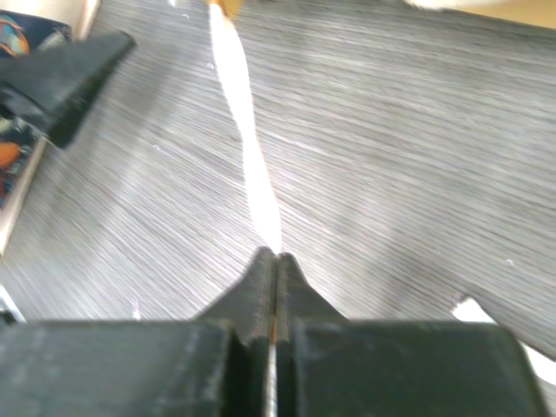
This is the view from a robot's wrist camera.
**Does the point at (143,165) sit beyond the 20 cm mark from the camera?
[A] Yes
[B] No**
[A]

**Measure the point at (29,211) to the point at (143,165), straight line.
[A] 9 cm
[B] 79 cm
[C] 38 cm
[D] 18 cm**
[D]

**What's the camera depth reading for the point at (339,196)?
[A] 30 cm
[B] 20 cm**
[B]

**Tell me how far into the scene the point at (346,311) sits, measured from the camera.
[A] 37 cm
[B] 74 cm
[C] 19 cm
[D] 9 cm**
[C]

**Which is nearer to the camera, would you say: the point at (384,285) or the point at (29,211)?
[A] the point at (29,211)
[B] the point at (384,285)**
[B]

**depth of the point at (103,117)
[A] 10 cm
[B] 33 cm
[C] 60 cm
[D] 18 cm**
[B]

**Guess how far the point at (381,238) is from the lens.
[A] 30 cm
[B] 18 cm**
[B]

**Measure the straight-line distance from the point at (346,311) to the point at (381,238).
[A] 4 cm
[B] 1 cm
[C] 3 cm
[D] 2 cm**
[A]

